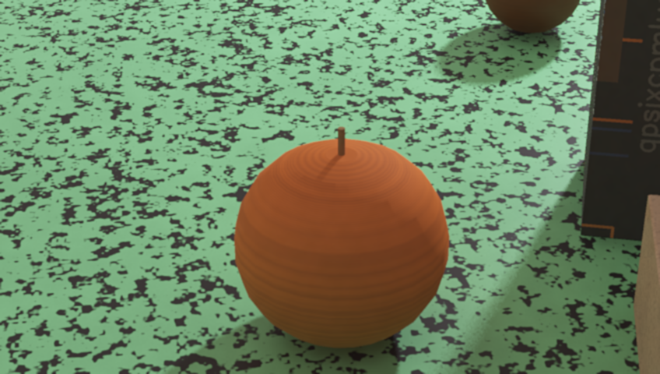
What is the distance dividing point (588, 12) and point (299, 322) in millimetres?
386

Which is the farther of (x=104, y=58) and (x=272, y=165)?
(x=104, y=58)

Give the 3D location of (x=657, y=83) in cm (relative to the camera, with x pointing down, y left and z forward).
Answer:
(-4.0, -12.7, 49.8)

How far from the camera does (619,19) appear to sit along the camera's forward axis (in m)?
0.488

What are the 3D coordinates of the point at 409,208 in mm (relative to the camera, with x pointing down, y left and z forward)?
(7, -27, 438)

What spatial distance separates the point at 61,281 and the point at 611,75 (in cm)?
23.1

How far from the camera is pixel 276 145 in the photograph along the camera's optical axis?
24.05 inches

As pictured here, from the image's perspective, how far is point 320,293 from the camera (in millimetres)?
431

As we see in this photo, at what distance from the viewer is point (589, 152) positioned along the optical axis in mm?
517

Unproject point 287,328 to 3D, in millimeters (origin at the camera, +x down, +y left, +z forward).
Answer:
(49, 15, 450)

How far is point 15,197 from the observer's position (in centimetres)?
56.8

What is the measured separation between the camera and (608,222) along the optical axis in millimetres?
531

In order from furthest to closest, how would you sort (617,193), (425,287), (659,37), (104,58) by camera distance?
1. (104,58)
2. (617,193)
3. (659,37)
4. (425,287)

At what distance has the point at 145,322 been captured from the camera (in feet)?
1.588

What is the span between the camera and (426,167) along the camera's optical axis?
1.936 ft

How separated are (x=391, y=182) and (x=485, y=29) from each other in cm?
31.6

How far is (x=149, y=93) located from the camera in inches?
26.10

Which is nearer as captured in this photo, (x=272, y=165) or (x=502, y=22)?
(x=272, y=165)

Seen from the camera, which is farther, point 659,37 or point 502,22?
point 502,22

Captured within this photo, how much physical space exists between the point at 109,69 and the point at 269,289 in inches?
11.21

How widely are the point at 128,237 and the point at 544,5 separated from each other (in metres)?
0.283

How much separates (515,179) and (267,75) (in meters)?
0.164

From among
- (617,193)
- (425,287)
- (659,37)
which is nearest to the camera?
(425,287)
